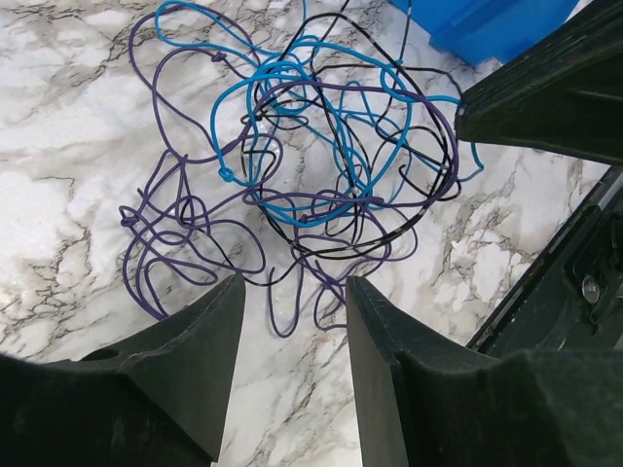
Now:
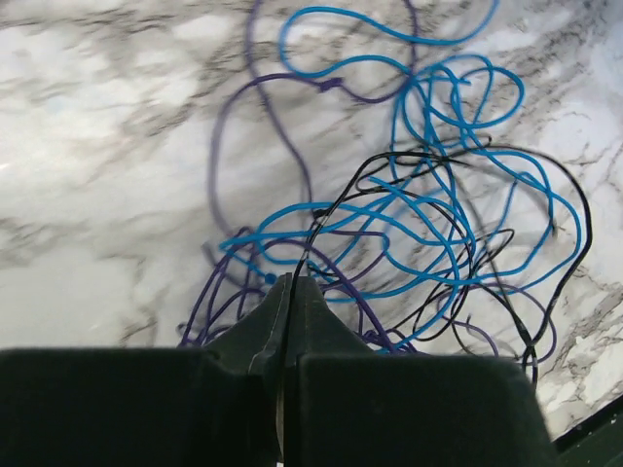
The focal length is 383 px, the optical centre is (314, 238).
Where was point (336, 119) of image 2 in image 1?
[215, 77]
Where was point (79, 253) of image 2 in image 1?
[17, 175]
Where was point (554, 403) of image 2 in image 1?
[457, 302]
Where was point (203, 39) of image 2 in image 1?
[108, 25]
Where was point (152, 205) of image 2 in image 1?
[79, 137]
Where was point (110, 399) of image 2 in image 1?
on the gripper
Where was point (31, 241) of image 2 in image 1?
out of view
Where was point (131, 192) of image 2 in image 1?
[61, 127]
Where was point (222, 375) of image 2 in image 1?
on the gripper
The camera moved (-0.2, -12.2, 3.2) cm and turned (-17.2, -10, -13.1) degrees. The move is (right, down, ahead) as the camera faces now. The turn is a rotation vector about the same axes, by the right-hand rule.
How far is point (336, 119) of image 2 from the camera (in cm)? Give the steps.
Same point in image 1: (215, 77)
Lens distortion: small
Without the rotation = (215, 77) rotated by (17.2, 10, 13.1) degrees = (331, -92)
Shift in y = -92 - 119 = -211 px
Pixels from centre = -92 - 238 = -330 px
Depth = (focal length × move down - pixels from centre × move ahead) / shift = (383 × (-12.2) - (-330) × 3.2) / (-211) = (-4672.6 - (-1056)) / (-211) = -3616.6 / (-211) = 17.1 cm
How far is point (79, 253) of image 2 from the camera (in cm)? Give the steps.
Same point in image 1: (17, 175)
Lens distortion: small
Without the rotation = (17, 175) rotated by (17.2, 10, 13.1) degrees = (118, 0)
Shift in y = 0 - 253 = -253 px
Pixels from centre = 0 - 238 = -238 px
Depth = (focal length × move down - pixels from centre × move ahead) / shift = (383 × (-12.2) - (-238) × 3.2) / (-253) = (-4672.6 - (-761.6)) / (-253) = -3911 / (-253) = 15.5 cm
